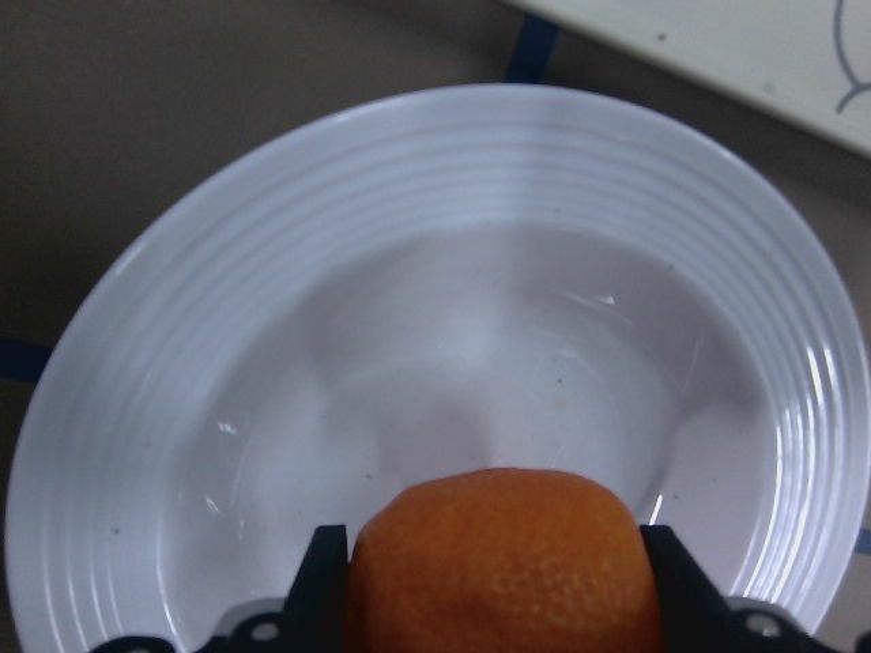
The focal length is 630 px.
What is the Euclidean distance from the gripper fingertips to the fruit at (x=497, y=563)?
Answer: The fingertips are 40 mm from the fruit at (x=497, y=563).
